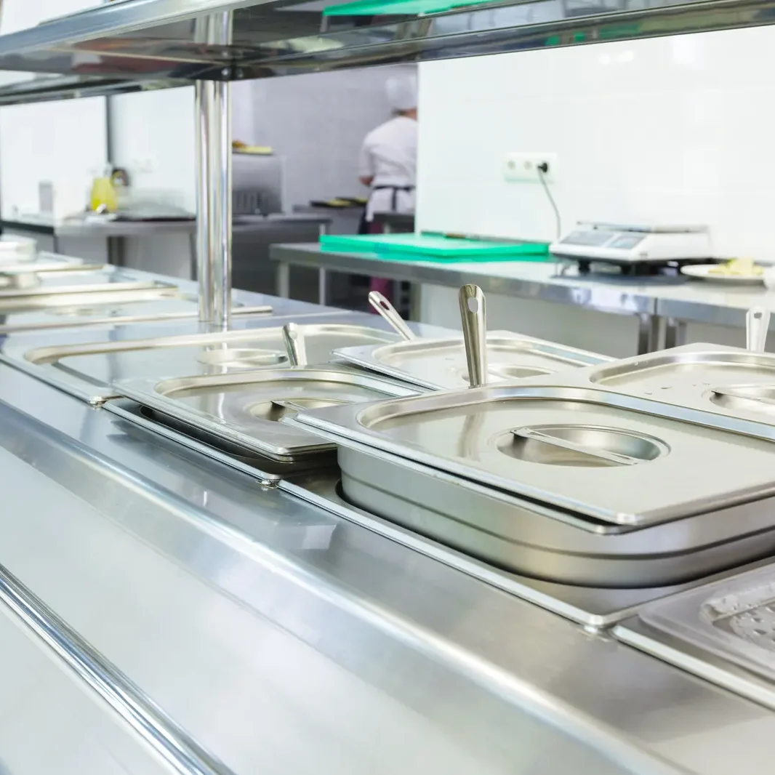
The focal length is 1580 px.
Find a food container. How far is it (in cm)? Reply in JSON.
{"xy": [177, 353], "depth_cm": 205.3}
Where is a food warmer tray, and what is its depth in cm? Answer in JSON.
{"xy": [259, 408], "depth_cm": 169.1}
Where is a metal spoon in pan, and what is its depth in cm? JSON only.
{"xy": [474, 333], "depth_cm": 157.5}
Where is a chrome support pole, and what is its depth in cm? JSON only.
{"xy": [214, 181], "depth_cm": 227.3}
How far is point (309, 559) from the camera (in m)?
1.366
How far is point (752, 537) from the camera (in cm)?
133.8
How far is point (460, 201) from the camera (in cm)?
401.1
